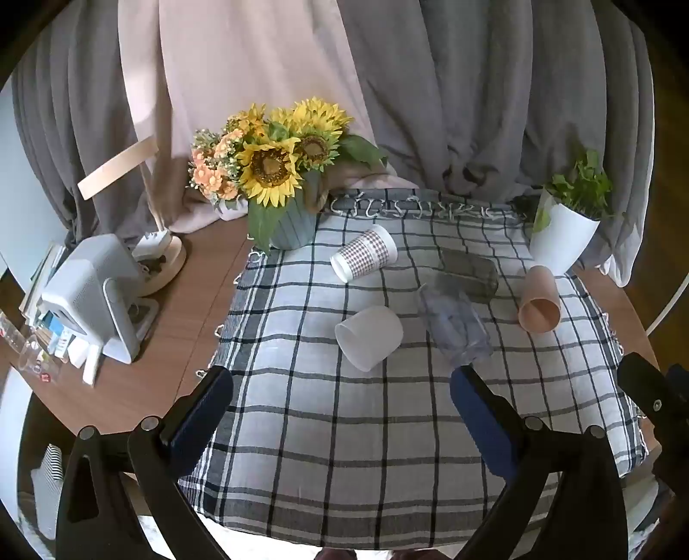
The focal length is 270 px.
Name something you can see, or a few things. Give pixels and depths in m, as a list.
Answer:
- wooden table (189, 301): 0.438 m
- frosted white cup (368, 337): 0.294 m
- checked tablecloth (344, 430): 0.278 m
- ribbed vase (297, 228): 0.469 m

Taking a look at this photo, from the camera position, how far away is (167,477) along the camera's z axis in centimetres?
4.4

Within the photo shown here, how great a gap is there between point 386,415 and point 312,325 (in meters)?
0.166

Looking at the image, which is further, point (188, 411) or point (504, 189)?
point (504, 189)

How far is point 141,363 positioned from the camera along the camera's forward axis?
34.8 centimetres

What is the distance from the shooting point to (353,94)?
16.86 inches

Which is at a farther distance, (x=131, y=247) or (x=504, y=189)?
(x=131, y=247)

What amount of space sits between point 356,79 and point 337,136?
0.220m

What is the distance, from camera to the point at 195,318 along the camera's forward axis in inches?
16.11

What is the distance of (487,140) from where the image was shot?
0.405m

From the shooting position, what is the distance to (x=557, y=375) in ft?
0.934

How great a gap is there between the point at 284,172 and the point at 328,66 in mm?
260

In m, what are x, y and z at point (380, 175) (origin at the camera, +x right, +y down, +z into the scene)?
(0.090, -0.270, 0.569)

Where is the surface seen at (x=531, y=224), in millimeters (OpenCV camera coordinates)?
(450, -161, 492)

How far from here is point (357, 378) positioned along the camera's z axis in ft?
1.059

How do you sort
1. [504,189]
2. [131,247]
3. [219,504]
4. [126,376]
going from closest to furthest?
[219,504]
[126,376]
[504,189]
[131,247]

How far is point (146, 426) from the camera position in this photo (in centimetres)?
6.0

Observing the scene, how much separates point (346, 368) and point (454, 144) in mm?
475
